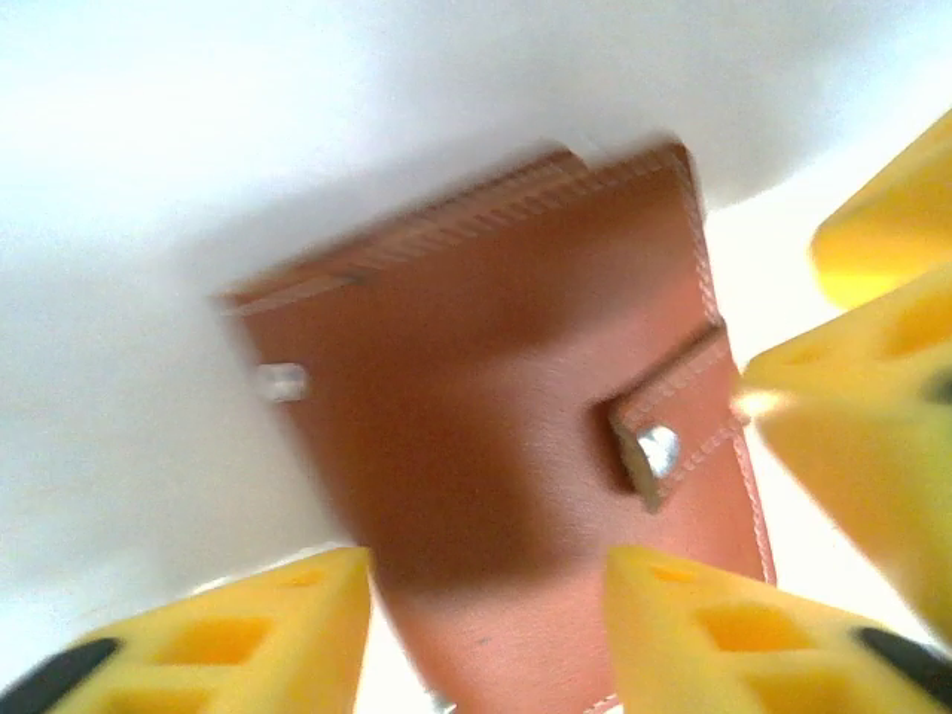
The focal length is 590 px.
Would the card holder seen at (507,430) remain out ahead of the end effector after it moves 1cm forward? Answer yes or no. Yes
